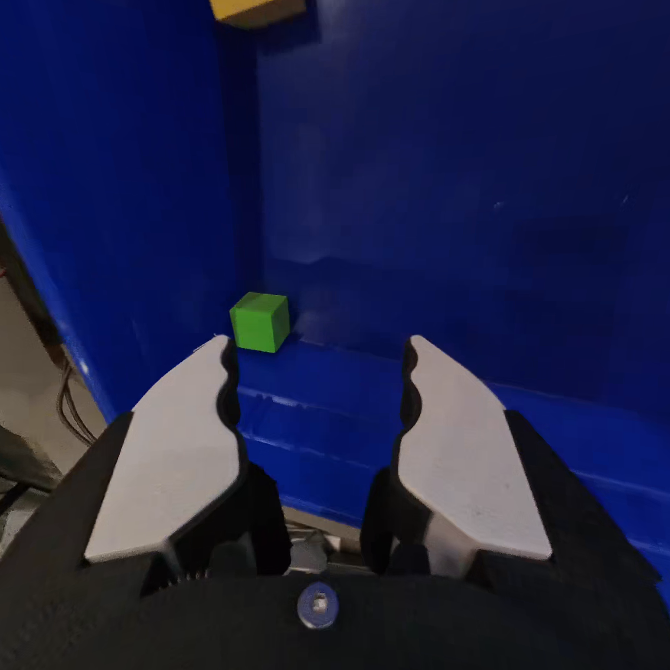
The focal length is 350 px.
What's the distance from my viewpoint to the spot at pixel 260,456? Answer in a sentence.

That's 16.0 centimeters.

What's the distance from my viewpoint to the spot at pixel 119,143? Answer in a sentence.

That's 11.9 centimeters.

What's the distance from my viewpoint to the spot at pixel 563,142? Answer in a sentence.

That's 14.3 centimeters.

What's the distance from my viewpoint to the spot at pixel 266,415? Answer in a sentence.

That's 17.9 centimeters.

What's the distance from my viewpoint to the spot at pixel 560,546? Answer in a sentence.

That's 5.8 centimeters.

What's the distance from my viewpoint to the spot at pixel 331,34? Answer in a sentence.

That's 14.3 centimeters.

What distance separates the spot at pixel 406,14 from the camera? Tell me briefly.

Maybe 13.5 centimeters.

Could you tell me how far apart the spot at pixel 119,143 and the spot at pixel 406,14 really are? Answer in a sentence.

They're about 10.9 centimeters apart.

